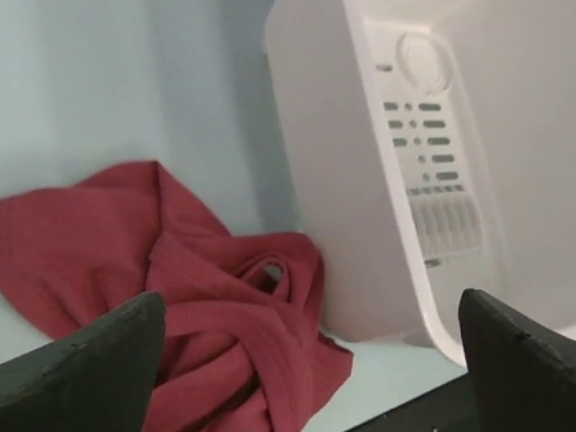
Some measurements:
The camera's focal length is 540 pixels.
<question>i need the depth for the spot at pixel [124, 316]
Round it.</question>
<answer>approx. 5 inches</answer>
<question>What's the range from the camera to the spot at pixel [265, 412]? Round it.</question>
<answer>approx. 14 inches</answer>
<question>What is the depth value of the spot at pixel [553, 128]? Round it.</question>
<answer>approx. 19 inches</answer>
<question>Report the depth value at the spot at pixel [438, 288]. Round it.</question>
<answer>approx. 19 inches</answer>
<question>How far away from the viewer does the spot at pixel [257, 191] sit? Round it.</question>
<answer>approx. 18 inches</answer>
